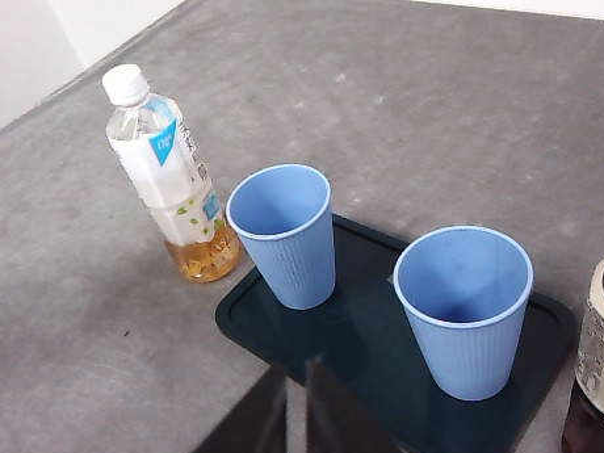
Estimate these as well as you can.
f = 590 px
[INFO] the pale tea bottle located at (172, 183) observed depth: 485 mm
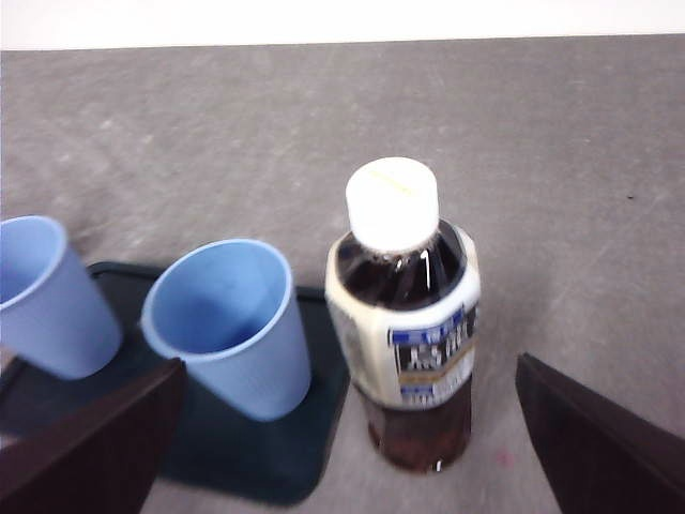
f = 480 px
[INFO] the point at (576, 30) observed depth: 589 mm
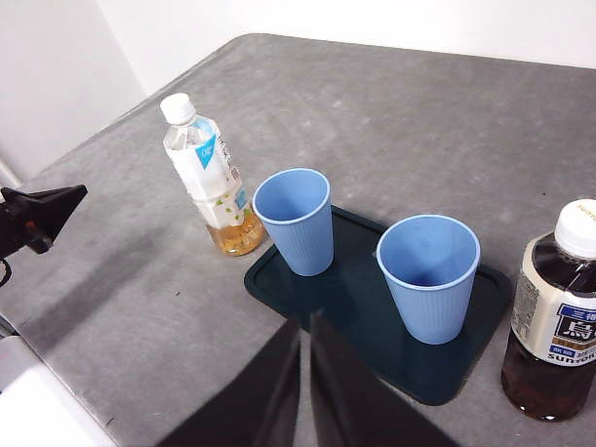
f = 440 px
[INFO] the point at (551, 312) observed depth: 261 mm
